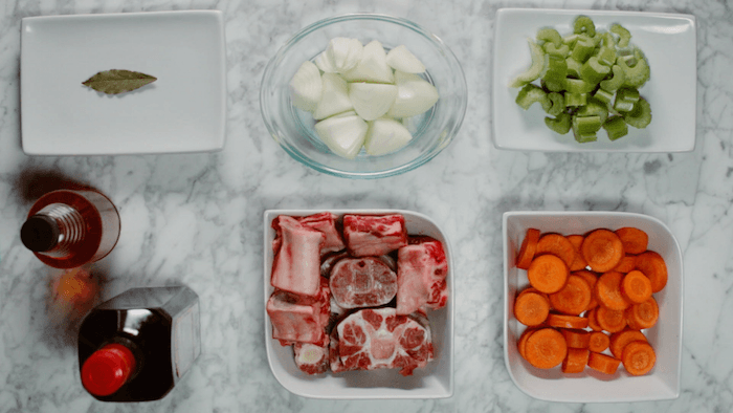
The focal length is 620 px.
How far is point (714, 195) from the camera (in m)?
0.57
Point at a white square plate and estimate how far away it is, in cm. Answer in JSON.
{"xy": [133, 111], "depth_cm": 54.2}
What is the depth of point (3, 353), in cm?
57.3
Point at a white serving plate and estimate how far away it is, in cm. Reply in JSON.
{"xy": [658, 90], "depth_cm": 54.6}
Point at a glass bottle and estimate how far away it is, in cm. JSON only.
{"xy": [139, 344], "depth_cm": 46.5}
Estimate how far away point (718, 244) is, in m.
0.58
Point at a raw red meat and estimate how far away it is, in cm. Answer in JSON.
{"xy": [380, 342], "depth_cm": 52.6}
